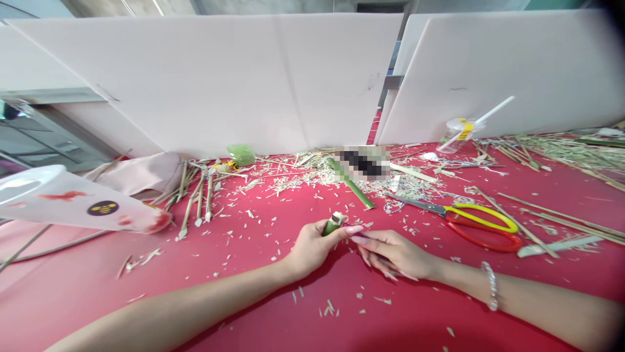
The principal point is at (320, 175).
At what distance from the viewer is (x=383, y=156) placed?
51.6 cm

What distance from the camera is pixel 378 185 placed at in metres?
0.397

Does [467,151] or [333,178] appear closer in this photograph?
[333,178]

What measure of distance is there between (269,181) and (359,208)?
0.834ft

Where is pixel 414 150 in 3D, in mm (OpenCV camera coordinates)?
(337, -117, 552)

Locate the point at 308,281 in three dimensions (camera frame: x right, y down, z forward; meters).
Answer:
(-0.018, 0.205, 0.224)

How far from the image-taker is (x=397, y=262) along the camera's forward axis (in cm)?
19.6

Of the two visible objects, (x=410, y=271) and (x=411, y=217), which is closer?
(x=410, y=271)

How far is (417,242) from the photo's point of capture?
26.9 centimetres

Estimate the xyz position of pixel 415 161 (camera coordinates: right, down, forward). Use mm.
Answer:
(302, -55, 488)

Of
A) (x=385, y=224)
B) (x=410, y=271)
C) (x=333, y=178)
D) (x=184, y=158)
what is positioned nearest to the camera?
(x=410, y=271)

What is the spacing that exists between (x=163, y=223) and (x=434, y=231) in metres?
0.526

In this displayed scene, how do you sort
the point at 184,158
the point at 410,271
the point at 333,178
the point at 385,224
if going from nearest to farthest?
1. the point at 410,271
2. the point at 385,224
3. the point at 333,178
4. the point at 184,158

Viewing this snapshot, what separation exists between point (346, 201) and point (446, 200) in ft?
0.741

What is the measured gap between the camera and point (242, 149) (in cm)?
48.6

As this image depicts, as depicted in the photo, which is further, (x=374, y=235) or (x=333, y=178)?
(x=333, y=178)

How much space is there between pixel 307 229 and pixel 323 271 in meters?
0.089

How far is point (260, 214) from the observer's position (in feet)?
1.086

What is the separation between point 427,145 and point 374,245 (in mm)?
571

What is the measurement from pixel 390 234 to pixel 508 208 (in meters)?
0.318

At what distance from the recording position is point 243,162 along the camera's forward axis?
0.503 m

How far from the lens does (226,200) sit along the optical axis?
1.209 feet

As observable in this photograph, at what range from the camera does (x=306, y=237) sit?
0.222 m
